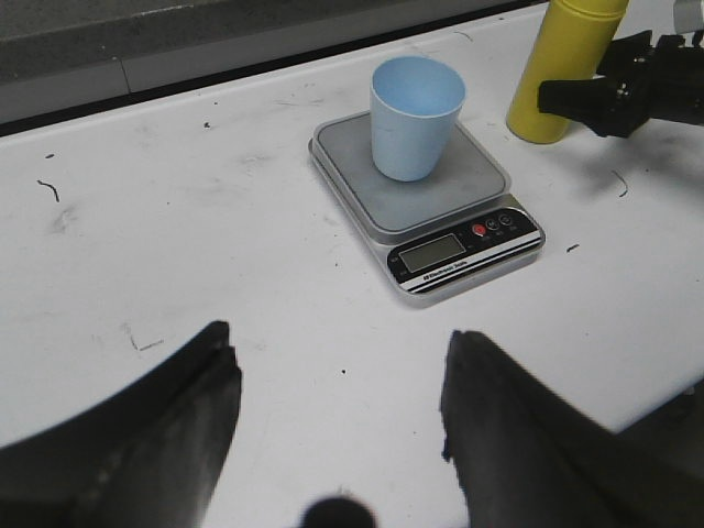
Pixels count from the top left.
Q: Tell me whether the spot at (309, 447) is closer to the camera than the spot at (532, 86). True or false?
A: True
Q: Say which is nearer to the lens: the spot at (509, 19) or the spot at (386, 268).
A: The spot at (386, 268)
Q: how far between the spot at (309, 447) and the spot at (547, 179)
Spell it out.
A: Fourteen inches
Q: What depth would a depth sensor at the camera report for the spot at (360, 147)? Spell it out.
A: Nineteen inches
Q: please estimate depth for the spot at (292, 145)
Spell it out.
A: Twenty-one inches
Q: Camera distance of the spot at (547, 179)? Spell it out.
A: Twenty-one inches
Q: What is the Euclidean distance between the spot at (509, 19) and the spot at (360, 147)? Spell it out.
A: Fifteen inches
